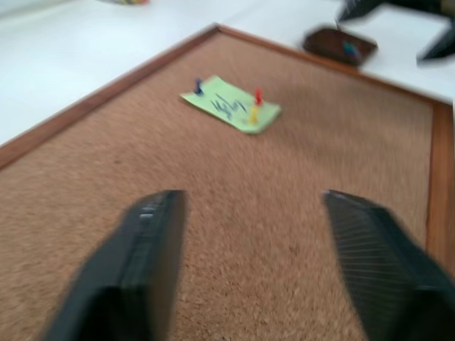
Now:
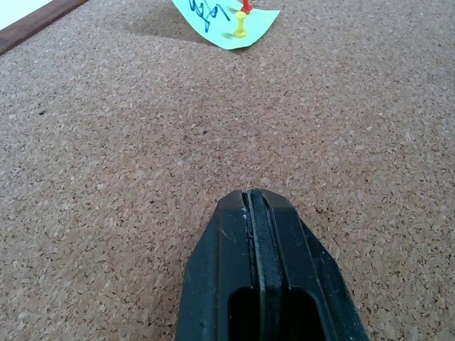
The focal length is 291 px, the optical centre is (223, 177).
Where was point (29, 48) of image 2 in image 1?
[105, 111]
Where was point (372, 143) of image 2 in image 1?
hidden
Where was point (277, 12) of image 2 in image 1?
[279, 107]
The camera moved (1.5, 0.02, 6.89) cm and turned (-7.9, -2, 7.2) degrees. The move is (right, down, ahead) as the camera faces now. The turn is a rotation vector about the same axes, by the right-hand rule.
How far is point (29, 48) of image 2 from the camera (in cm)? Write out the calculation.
In image 1: (105, 111)
Lens distortion: small
Corrected for the turn = (105, 111) rotated by (7.9, 2, -7.2) degrees = (102, 84)
Parallax in x = 102 − 29 = 73 px
Pixels from centre = 102 − 223 = -121 px
Depth = (focal length × move right − pixels from centre × move ahead) ÷ parallax = (291 × 1.5 − (-121) × 6.89) ÷ 73 = (436.5 − (-833.69)) ÷ 73 = 1270.19 ÷ 73 = 17.4 cm
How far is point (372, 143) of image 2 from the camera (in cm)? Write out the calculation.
In image 1: hidden, so can't triangulate
Depth ≈ 12.6 cm
